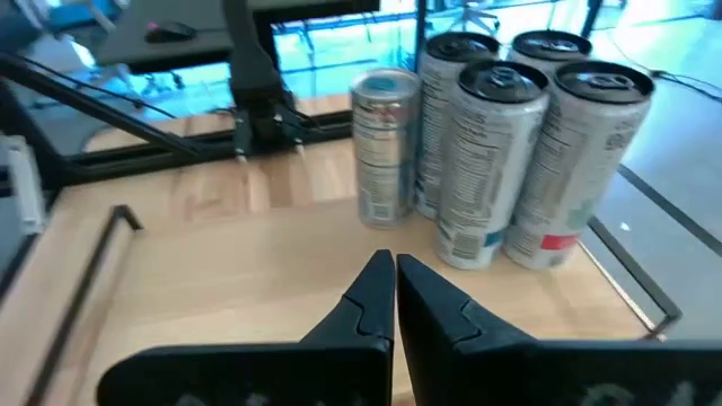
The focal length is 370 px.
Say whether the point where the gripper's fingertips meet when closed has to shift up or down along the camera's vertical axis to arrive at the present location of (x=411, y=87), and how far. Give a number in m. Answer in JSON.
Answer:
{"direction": "up", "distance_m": 0.101}

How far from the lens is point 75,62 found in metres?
2.631

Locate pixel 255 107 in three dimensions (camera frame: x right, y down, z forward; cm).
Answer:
(-19.6, -16.6, 63.4)

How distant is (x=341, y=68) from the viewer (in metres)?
2.865

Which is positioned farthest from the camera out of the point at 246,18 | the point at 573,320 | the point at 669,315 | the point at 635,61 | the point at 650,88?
the point at 635,61

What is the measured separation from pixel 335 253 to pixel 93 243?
0.434m

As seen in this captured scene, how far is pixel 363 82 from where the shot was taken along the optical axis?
0.269 m

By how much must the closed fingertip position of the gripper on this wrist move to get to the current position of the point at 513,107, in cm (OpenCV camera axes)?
(6.9, -7.0, 9.0)

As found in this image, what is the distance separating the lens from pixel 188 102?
2.583 metres

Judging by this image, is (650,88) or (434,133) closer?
(650,88)

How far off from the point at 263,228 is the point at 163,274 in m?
0.093

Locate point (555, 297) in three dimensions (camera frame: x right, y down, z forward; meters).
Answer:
(0.148, 0.074, 0.287)

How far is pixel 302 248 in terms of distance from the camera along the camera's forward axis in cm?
33.2

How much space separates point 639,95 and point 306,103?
702 millimetres

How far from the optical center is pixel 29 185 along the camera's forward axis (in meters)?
0.565

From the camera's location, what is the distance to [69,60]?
102.13 inches

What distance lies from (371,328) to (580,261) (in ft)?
1.006

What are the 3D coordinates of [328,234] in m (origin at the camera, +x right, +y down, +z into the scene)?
(-0.037, 0.029, 0.343)

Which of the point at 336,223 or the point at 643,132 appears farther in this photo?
the point at 643,132

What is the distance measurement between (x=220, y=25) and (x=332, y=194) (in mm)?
706

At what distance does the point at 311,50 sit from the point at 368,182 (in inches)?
121.45

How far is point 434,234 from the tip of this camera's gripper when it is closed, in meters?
0.234

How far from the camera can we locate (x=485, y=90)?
0.207 meters

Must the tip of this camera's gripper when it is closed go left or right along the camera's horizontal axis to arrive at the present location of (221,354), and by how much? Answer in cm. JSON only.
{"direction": "left", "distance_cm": 2.5}

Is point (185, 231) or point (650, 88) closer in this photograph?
point (650, 88)

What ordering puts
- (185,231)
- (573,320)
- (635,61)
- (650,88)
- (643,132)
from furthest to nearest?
(635,61) → (643,132) → (185,231) → (573,320) → (650,88)

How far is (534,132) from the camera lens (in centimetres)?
21.5
